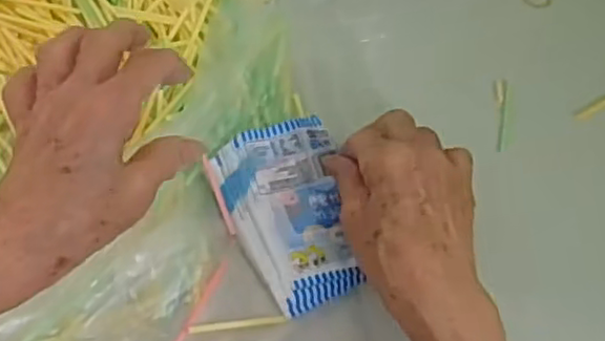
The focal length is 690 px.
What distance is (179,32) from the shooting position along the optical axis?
1.532ft

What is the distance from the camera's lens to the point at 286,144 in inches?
17.42

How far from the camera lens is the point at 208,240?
0.402 meters

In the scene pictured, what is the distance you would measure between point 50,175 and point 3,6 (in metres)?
0.241

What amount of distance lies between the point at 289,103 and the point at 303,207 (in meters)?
0.079

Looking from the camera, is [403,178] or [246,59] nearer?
[403,178]

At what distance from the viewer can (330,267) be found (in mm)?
407

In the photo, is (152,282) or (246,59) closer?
(152,282)

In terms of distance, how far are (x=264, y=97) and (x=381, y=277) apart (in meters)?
0.159

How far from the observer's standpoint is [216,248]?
40.3cm

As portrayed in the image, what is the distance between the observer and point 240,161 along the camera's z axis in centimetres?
43.0

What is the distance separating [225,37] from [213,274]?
16.4cm

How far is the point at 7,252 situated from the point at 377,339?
0.225 meters

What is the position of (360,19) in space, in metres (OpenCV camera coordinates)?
(0.042, -0.113, 0.515)

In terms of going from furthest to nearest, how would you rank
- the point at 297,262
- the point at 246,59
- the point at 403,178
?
the point at 246,59 > the point at 297,262 > the point at 403,178

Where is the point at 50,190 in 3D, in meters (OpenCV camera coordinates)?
(-0.101, 0.008, 0.264)

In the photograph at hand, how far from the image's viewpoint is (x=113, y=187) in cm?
28.6

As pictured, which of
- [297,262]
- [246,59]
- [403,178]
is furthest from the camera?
[246,59]

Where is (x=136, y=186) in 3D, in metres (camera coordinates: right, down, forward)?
(-0.074, 0.007, 0.297)

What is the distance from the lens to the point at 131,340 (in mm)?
365

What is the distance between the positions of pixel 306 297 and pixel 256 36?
178 mm

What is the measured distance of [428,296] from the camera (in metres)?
0.344
